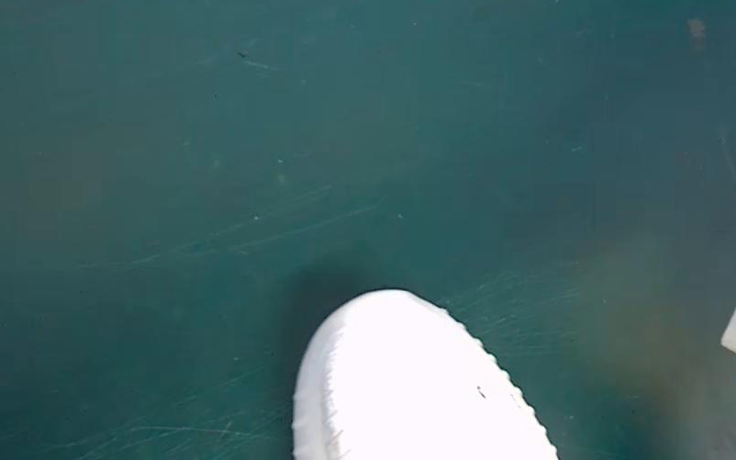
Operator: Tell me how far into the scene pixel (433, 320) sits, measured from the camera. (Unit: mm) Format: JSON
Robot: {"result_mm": 216}
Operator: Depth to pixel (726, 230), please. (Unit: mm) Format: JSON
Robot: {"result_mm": 315}
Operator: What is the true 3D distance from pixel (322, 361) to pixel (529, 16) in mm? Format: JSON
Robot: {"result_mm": 204}
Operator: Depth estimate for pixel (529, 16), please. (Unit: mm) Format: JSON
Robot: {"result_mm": 319}
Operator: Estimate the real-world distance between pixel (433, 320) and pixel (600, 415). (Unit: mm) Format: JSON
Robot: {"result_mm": 101}
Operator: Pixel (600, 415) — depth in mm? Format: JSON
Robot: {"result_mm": 255}
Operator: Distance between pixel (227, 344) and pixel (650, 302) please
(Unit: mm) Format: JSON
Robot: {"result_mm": 195}
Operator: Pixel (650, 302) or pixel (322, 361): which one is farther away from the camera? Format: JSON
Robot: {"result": "pixel (650, 302)"}
